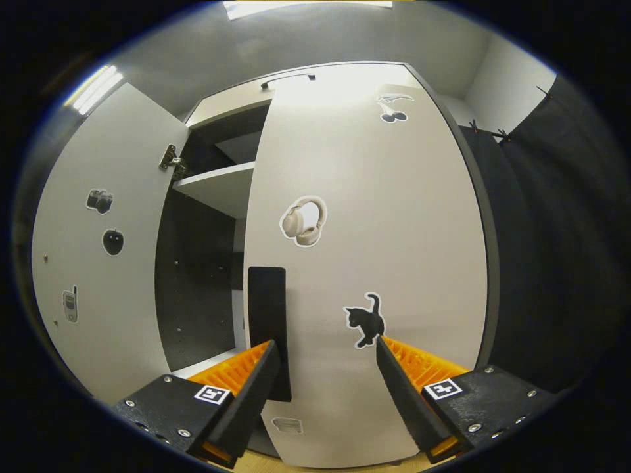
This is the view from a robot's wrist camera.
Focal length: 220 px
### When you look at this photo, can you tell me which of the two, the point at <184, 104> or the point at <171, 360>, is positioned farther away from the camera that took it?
That's the point at <184, 104>.

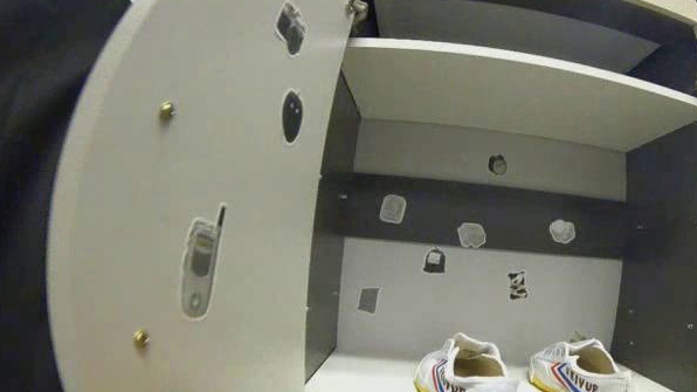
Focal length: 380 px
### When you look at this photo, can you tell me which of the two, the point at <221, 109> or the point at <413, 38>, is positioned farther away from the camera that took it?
That's the point at <413, 38>.

